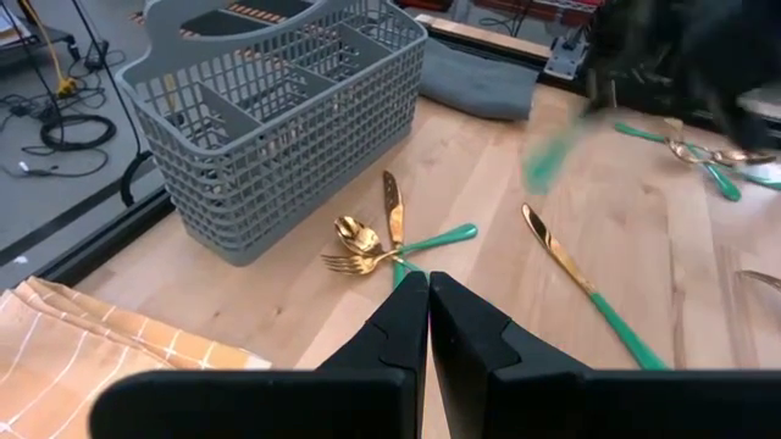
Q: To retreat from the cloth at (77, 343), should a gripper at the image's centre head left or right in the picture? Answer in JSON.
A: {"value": "right"}
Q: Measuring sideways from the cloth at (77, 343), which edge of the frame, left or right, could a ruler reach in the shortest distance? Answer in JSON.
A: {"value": "left"}
